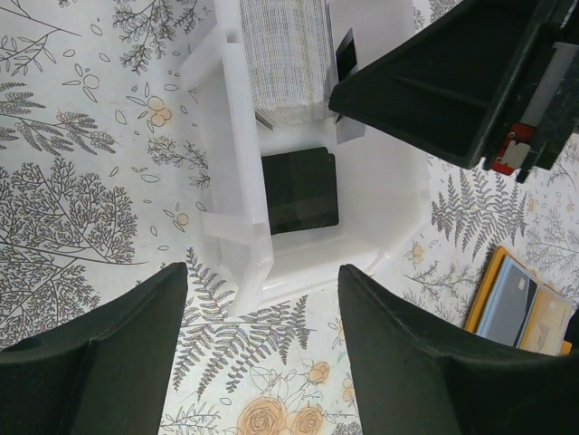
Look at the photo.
> Which of the spot at (573, 231) and the bench at (20, 181) is the camera farther from?
the spot at (573, 231)
> How far would I have to move to get from the spot at (137, 411) to the spot at (200, 317) in a straight line? Give it in centimetres.
16 centimeters
> camera to the spot at (325, 317) distance pls
Give it in centimetres.
30 centimeters
> Calculate the distance from the spot at (328, 229) to the bench at (20, 181). Give it in centimetres.
20 centimeters
> Depth of the spot at (328, 229) from the viewer? Give it in centimetres.
29 centimeters
> I'd like to know the distance between the spot at (21, 373) and the spot at (573, 231). Give it in centimetres.
57 centimeters
> What's the distance from my viewpoint to the spot at (137, 411)? Give it in centimetres.
9 centimeters
